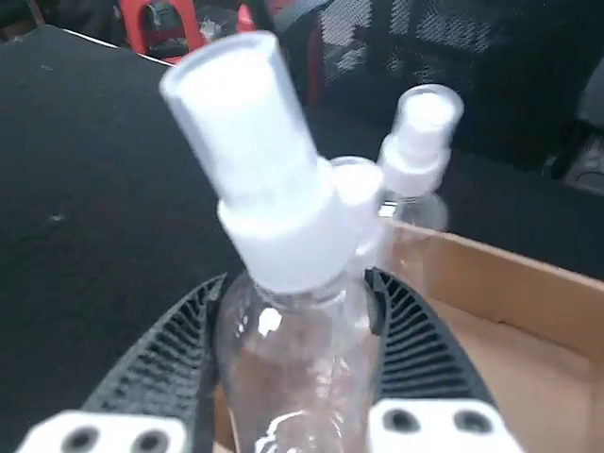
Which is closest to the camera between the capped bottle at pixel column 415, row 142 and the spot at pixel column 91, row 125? Between the capped bottle at pixel column 415, row 142 and the spot at pixel column 91, row 125, the lens is nearest to the capped bottle at pixel column 415, row 142.
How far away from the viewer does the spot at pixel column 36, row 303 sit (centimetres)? The spot at pixel column 36, row 303 has a depth from the camera of 26.7 centimetres.
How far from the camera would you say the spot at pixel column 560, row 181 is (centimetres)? The spot at pixel column 560, row 181 has a depth from the camera of 31.6 centimetres.
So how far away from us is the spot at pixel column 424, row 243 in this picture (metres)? From where the picture was taken, the spot at pixel column 424, row 243 is about 0.185 metres away.
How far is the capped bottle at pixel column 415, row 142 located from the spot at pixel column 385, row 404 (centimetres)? A string stretched from the capped bottle at pixel column 415, row 142 to the spot at pixel column 385, row 404 would measure 9.2 centimetres.
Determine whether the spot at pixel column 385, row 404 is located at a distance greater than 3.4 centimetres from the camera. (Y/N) Y
